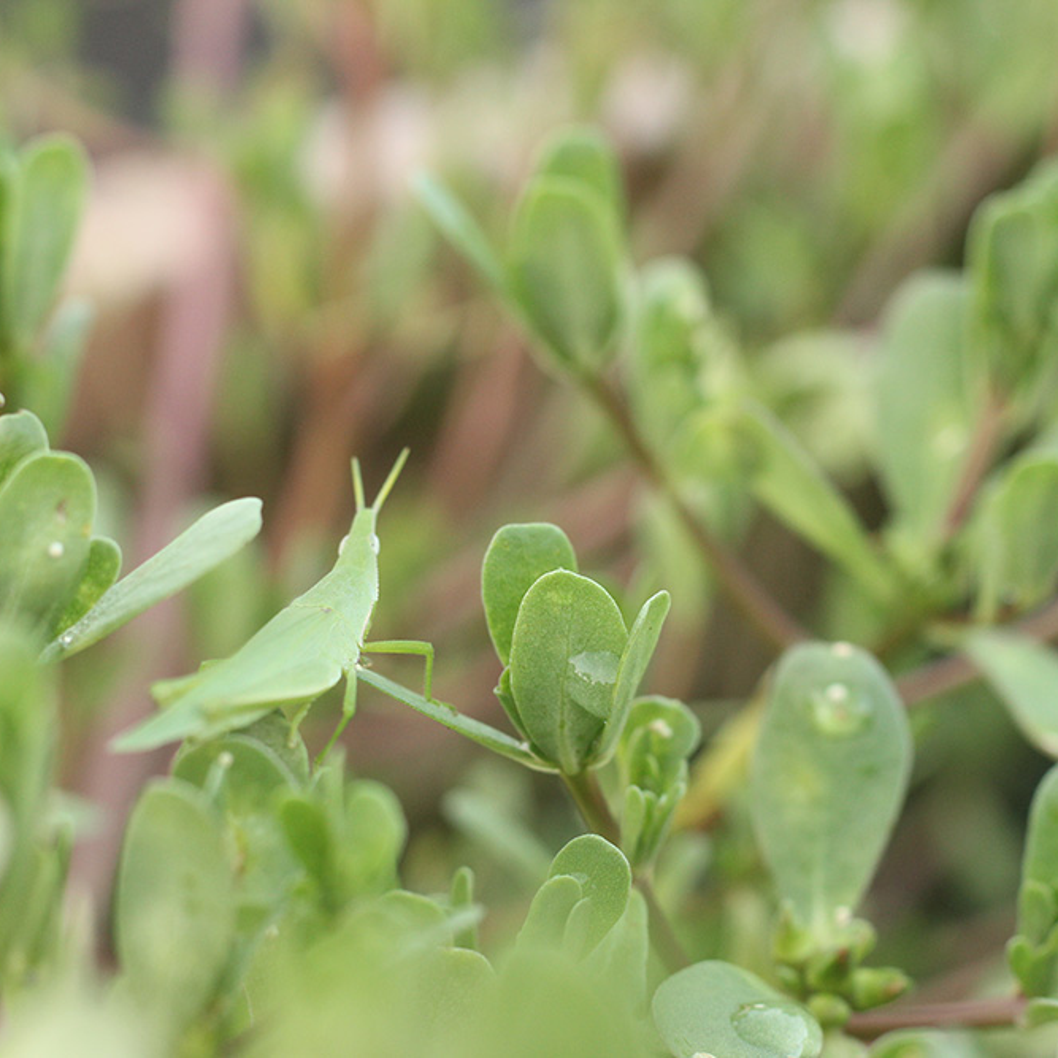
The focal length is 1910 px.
excess range of the green stem @ (x=697, y=530) relative to the green grasshopper @ (x=291, y=649) (centimetres)	6.0
measured depth of the pointed leaf @ (x=164, y=575) (centimetres)	13.0
distance from camera to the small leaf rosette @ (x=562, y=647) (centimetres)	13.5
the green leaf @ (x=828, y=776) observed depth (centimetres)	16.1
depth at the point at (x=176, y=457) (centimetres)	27.7
